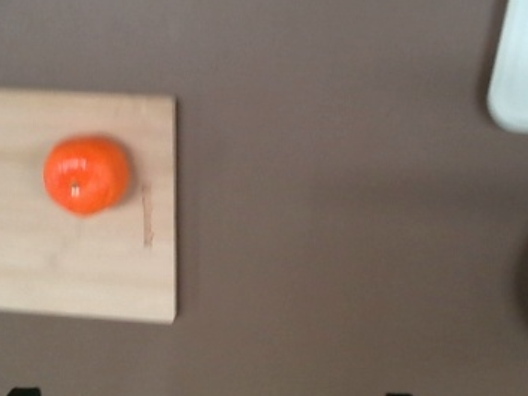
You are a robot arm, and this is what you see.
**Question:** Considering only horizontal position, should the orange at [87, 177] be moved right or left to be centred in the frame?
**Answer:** right

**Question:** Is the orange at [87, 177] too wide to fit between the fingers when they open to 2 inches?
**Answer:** yep

